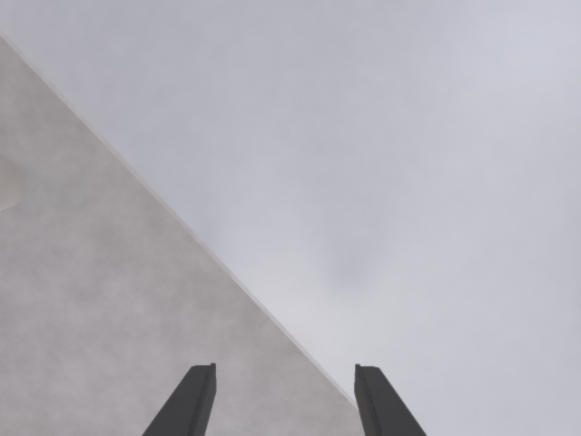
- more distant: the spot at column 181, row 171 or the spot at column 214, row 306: The spot at column 214, row 306
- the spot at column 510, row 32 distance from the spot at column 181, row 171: 3.5 inches
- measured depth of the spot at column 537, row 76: 4.1 inches
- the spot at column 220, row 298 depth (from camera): 31.4 inches
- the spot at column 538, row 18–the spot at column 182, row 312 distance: 30.9 inches
